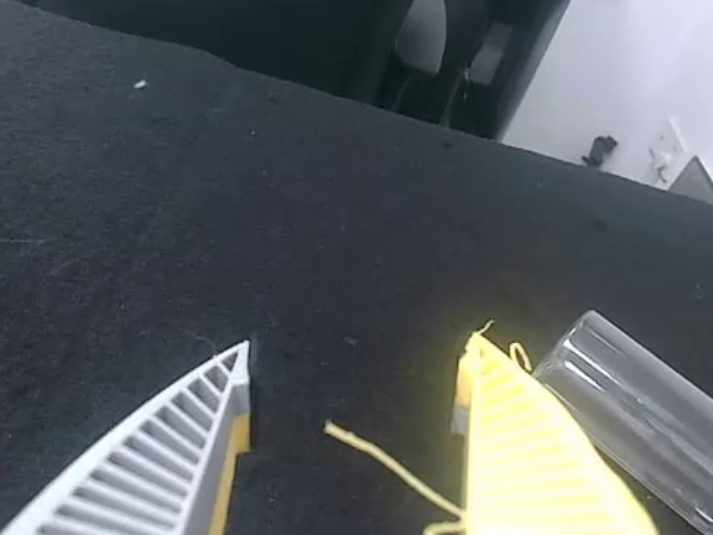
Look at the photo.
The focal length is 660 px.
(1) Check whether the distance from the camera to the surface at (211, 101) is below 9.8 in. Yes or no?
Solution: no
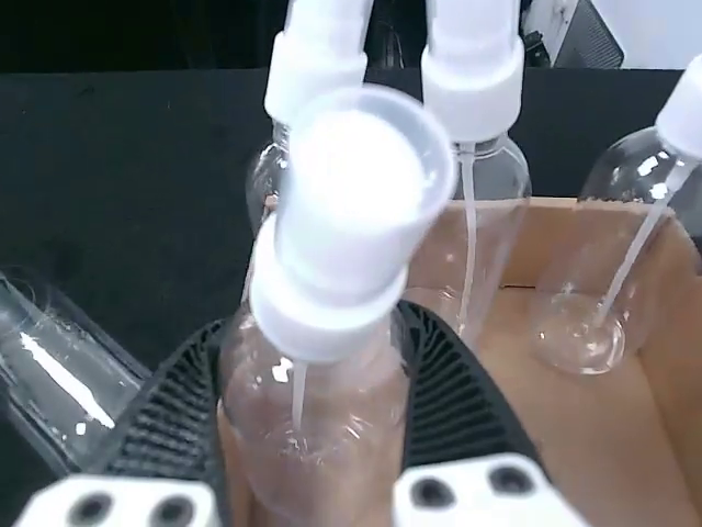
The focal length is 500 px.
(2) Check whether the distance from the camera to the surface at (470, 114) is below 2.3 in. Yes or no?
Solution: no
